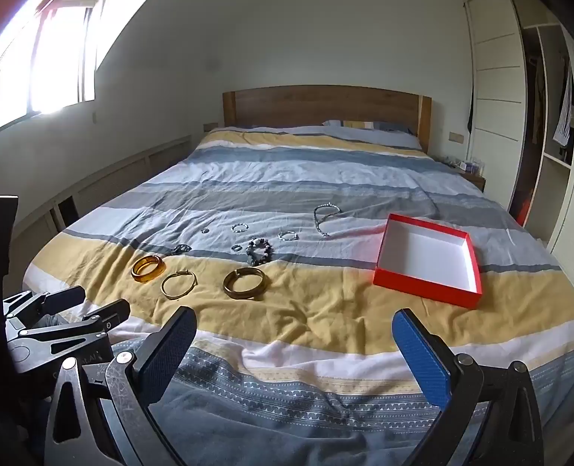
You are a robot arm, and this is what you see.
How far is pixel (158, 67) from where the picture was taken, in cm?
139.6cm
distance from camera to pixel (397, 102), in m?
1.570m
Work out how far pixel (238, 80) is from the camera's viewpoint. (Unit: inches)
69.6in
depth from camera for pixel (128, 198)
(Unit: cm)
78.9cm
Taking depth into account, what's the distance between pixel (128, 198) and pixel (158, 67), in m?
1.531m
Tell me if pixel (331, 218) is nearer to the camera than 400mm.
No
